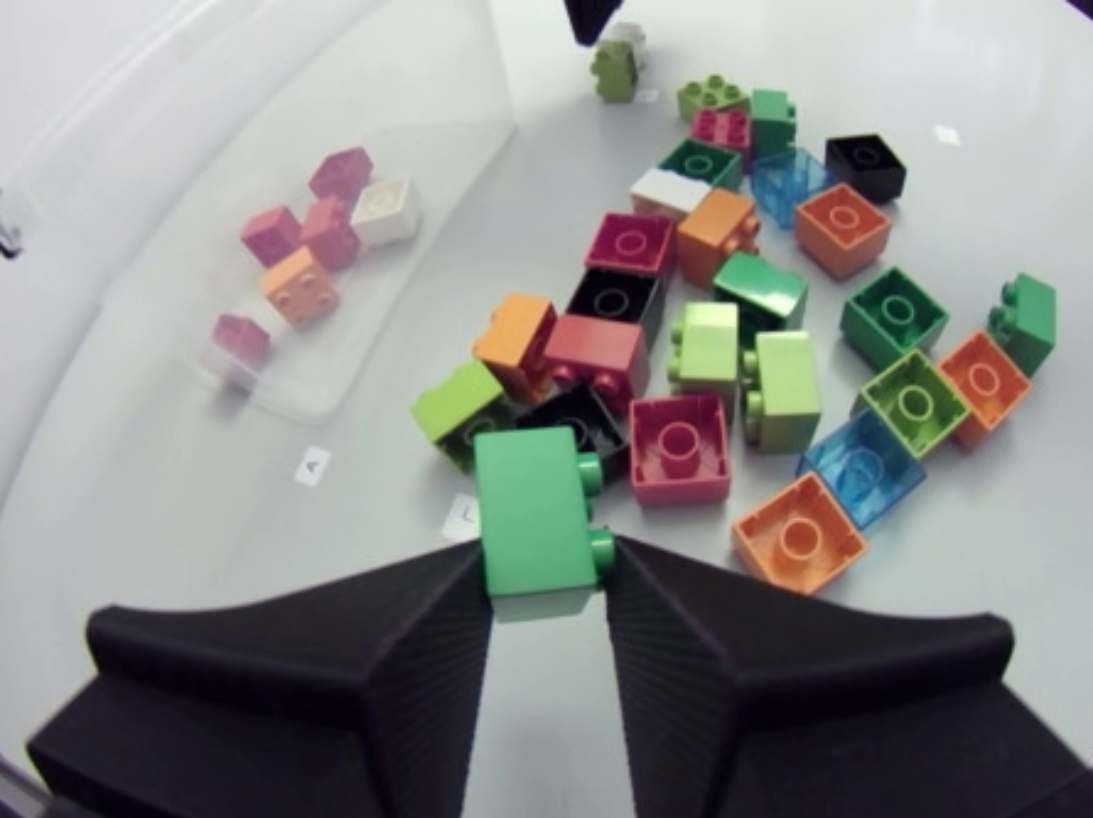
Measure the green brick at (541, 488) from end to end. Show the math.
Real size ≈ 3.1 cm
Edge pixels: (536, 430), (552, 589)
Apparent size = √((552 - 536)² + (589 - 430)²) = 160 px
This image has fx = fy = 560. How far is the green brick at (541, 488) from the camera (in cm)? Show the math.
Depth = focal length × real size / apparent size = 560 × 3.1 / 160 = 10.8 cm
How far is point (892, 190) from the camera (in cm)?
22.0
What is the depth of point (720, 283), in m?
0.192
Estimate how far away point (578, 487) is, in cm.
10.3
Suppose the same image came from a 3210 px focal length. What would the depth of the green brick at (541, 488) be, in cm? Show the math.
Depth = focal length × real size / apparent size = 3210 × 3.1 / 160 = 62.2 cm
